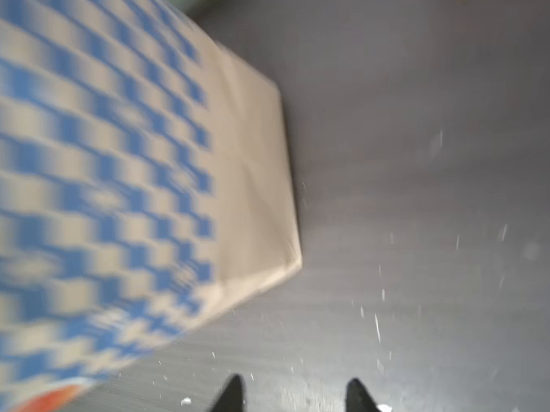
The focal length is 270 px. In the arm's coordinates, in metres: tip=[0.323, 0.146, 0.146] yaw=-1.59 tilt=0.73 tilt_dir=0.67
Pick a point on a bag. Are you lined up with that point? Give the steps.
Bag: pixel (70, 181)
Spot straight below the gripper: (376, 317)
Gap right in the picture ≈ -0.074 m
Gap up in the picture ≈ 0.071 m
Picture right, in the arm's axes = (cos(yaw), sin(yaw)) = (cos(-1.59), sin(-1.59)) = (-0.019, -1.000)
Picture up, in the arm's axes = (-sin(yaw), cos(yaw)) = (1.000, -0.019)
Move = gap right × picture right + gap up × picture up = -0.074 × (-0.019, -1.000) + 0.071 × (1.000, -0.019) = (0.072, 0.073) m
Goal = tip + move = (0.323, 0.146) + (0.072, 0.073) = (0.395, 0.219) m
Length of the move = √(0.072² + 0.073²) = 0.103 m
Lined up (within 0.02 m)? 0.103 ≥ 0.02, so no
